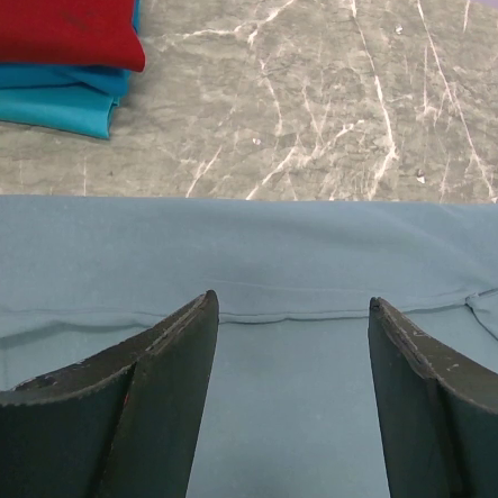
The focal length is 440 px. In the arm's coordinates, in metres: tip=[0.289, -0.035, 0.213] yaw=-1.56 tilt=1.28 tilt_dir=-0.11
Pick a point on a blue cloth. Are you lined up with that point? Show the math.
Blue cloth: at (75, 99)
Spot straight below the gripper: (204, 369)
Offset right in the picture ≈ -0.119 m
Offset up in the picture ≈ 0.189 m
Picture right, in the arm's axes = (cos(yaw), sin(yaw)) = (cos(-1.56), sin(-1.56)) = (0.011, -1.000)
Picture up, in the arm's axes = (-sin(yaw), cos(yaw)) = (1.000, 0.011)
Move = offset right × picture right + offset up × picture up = -0.119 × (0.011, -1.000) + 0.189 × (1.000, 0.011) = (0.188, 0.121) m
New position = tip + move = (0.289, -0.035) + (0.188, 0.121) = (0.477, 0.086) m
Length of the move = √(0.188² + 0.121²) = 0.224 m
Lined up (within 0.02 m)? 0.224 ≥ 0.02, so no
